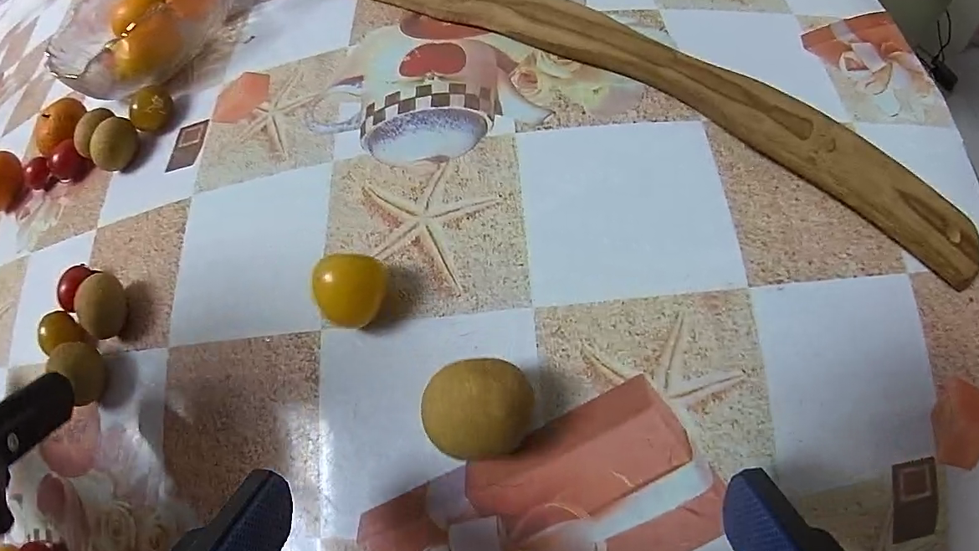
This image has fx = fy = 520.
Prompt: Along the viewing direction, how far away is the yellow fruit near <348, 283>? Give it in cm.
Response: Depth: 14 centimetres.

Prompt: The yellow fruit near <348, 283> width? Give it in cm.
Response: Roughly 2 centimetres.

